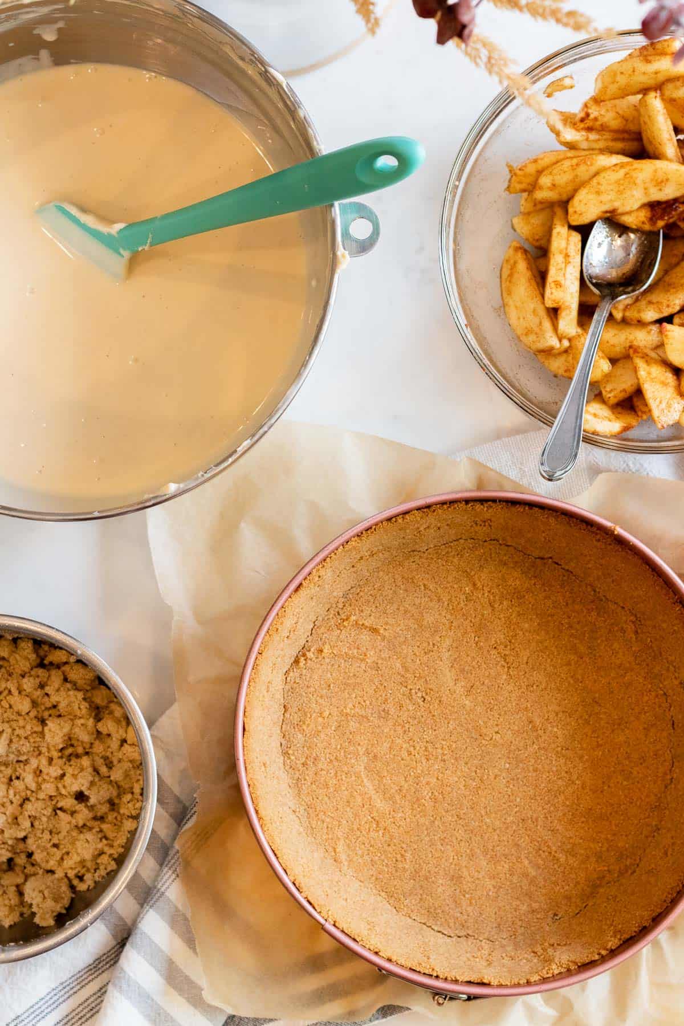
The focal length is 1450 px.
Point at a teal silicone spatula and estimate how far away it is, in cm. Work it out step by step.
Location: (239, 203)
Opposite edges: (64, 246), (423, 154)
Span in pixels = √((423 − 64)² + (246 − 154)²) = 371 px
Physical span ≈ 17.1 cm
Distance from the camera = focal length × physical span / span in pixels = 1450 × 17.1 / 371 = 66.8 cm
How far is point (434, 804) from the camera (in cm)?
81.7
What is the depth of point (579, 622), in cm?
82.5
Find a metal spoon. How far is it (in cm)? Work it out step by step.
Location: (613, 283)
Opposite edges: (550, 480), (630, 228)
Span in pixels = √((630 − 550)² + (480 − 228)²) = 264 px
Physical span ≈ 14.3 cm
Distance from the camera = focal length × physical span / span in pixels = 1450 × 14.3 / 264 = 78.5 cm
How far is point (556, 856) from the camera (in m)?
0.824
